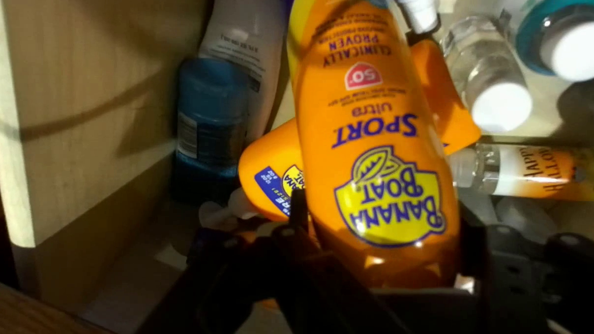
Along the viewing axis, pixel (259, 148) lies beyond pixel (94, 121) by 8.7 centimeters.
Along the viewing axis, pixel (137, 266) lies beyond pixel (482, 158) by 5.4 centimeters.
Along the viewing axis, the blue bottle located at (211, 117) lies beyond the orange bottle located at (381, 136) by 10.0 centimeters.
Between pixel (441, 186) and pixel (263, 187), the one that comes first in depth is pixel (441, 186).
